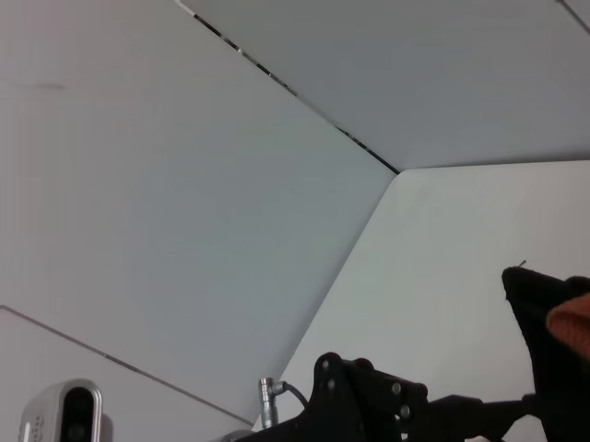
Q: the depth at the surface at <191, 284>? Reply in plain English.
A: From the viewpoint of this photo, the surface at <191, 284> is 70 centimeters away.
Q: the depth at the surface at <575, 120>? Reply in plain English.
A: From the viewpoint of this photo, the surface at <575, 120> is 48 centimeters away.
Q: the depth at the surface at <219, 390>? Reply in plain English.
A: From the viewpoint of this photo, the surface at <219, 390> is 73 centimeters away.
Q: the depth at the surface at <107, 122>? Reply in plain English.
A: From the viewpoint of this photo, the surface at <107, 122> is 65 centimeters away.
